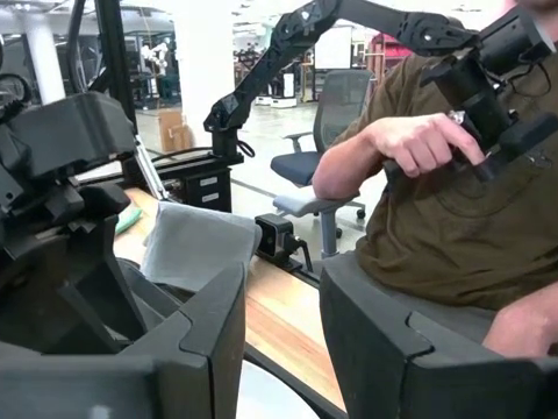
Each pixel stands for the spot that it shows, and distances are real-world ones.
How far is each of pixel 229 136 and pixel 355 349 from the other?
0.95m

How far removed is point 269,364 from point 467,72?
13.12 inches

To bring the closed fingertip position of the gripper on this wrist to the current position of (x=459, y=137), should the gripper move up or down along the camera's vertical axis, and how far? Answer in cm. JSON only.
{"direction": "up", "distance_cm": 9.4}

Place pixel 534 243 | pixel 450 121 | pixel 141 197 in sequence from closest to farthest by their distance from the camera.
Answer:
pixel 450 121 → pixel 534 243 → pixel 141 197

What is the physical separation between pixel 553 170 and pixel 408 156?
218 millimetres

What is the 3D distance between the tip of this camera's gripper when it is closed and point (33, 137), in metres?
0.14

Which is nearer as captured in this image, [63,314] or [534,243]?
[63,314]

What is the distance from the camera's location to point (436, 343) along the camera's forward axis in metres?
0.06

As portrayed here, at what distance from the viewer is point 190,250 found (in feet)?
1.40

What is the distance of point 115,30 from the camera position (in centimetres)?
70.8

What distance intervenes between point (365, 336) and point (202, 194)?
899 millimetres

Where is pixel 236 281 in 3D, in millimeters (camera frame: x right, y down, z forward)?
(-11, 17, 91)

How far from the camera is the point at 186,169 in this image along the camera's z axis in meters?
0.91

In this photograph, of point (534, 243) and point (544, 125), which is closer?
point (544, 125)

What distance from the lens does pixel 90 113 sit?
16.3 centimetres

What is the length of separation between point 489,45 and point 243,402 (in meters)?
0.39

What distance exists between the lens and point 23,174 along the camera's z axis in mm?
165

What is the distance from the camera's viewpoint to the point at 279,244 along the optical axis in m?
0.48

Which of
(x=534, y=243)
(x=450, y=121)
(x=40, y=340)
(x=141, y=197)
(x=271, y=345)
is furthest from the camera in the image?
(x=141, y=197)

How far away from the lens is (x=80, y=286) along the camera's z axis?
0.22 metres

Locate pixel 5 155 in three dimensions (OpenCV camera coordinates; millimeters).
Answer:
(-124, -25, 160)

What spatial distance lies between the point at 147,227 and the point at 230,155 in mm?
437

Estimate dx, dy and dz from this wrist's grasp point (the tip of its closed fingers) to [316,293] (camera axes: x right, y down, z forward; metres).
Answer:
(0.040, 0.074, 0.314)

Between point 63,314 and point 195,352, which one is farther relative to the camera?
point 63,314

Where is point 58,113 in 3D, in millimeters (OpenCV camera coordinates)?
(-99, -43, 162)

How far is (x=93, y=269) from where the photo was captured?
0.22 metres

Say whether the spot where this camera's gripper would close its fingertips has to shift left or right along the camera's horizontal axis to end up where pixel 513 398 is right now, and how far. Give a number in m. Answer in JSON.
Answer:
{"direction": "right", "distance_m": 0.023}
